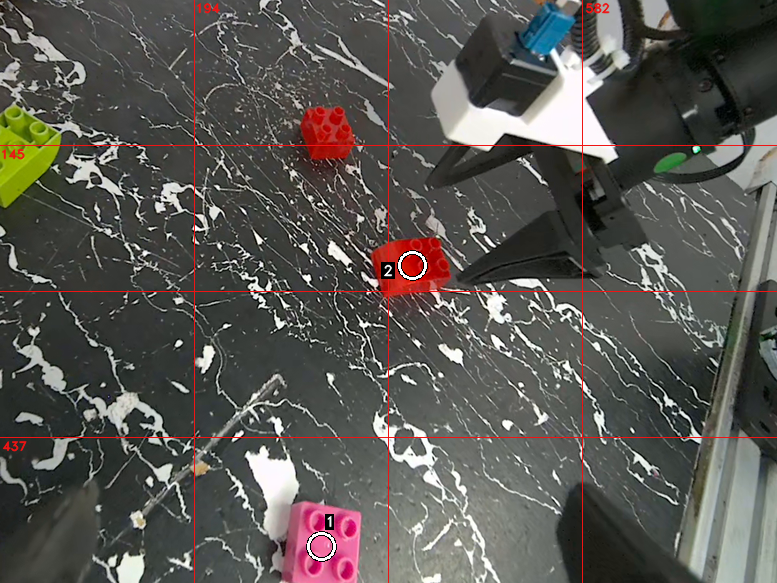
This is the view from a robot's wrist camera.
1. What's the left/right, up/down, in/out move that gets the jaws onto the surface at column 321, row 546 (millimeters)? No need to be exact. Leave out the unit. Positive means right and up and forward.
(-4, -136, 80)
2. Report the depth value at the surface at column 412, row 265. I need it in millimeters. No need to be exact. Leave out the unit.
316
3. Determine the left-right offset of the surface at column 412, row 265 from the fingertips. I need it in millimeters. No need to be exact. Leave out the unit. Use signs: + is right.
53
